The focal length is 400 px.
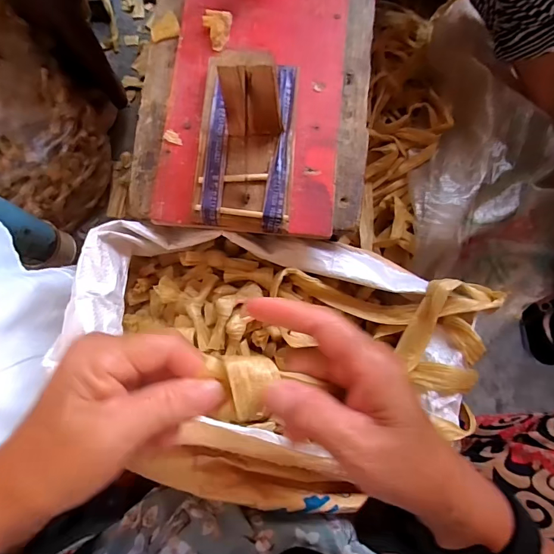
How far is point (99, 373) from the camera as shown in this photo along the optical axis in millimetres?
188

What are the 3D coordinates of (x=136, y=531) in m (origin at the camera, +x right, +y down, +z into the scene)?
(-0.116, 0.210, 0.328)

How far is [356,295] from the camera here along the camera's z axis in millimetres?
433

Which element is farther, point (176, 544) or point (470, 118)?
point (470, 118)

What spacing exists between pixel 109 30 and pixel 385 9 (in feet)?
1.91

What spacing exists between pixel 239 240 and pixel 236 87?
13.5 centimetres

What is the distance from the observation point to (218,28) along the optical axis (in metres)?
0.39

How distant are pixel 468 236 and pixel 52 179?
73.8 centimetres

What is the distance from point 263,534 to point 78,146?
688 millimetres

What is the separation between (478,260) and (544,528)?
50.8cm

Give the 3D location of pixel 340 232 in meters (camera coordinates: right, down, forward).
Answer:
(0.061, -0.043, 0.383)

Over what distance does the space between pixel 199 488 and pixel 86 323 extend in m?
0.15

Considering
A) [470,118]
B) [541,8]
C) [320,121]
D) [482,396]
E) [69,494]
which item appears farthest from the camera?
[482,396]

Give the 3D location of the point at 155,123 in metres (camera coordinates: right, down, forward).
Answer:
(-0.121, -0.153, 0.395)

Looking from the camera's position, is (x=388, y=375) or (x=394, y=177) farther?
(x=394, y=177)

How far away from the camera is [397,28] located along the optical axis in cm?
71.3

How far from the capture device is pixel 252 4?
40.6cm

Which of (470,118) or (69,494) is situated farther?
(470,118)

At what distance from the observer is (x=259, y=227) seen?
0.35 m

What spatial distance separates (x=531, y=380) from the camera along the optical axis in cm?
77.3

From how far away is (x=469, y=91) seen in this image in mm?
654

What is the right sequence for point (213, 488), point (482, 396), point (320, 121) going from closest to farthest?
1. point (213, 488)
2. point (320, 121)
3. point (482, 396)

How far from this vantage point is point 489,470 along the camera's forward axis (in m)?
0.39
